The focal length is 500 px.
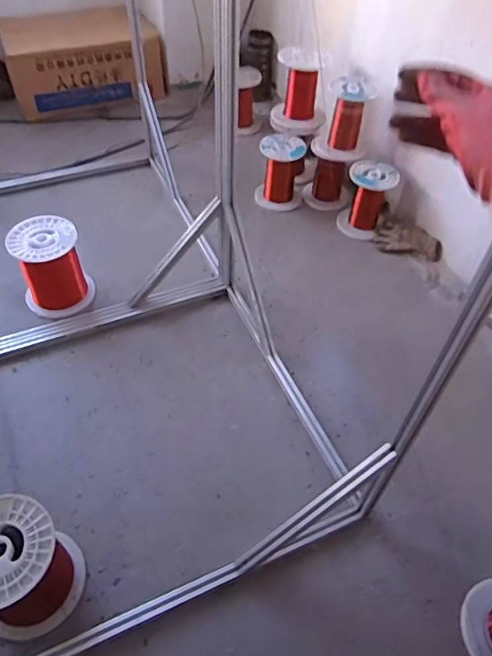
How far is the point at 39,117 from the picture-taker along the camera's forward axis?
2.290 meters

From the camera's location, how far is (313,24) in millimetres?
1957

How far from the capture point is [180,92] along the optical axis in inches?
94.56

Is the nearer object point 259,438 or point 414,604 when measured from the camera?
point 414,604

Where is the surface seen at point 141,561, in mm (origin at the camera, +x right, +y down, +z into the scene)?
(-234, 523, 1121)

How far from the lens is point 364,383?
1467 millimetres

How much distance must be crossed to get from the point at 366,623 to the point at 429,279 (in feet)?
3.590

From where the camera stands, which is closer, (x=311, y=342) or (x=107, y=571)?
(x=107, y=571)

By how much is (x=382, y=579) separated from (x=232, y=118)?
111.7cm

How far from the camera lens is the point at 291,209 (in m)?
1.895

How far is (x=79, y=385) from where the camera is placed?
1.405 meters

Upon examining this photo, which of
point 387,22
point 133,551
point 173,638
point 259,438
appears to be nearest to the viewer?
point 173,638

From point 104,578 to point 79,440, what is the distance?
0.360 m

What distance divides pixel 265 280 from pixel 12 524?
3.517ft

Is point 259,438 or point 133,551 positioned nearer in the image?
point 133,551

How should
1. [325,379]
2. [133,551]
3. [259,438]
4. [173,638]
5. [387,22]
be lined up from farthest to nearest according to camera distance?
[387,22] > [325,379] > [259,438] > [133,551] > [173,638]

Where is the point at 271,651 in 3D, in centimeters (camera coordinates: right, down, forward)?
(5.3, 67.2, 104.2)

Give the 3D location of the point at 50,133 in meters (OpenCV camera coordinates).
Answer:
(-0.883, -0.880, 2.266)

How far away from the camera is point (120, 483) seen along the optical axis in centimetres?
124.1

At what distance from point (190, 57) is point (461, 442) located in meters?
1.983

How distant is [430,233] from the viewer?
171.3cm

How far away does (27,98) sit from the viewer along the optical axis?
2.214 m

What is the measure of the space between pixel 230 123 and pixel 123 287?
67.2 cm
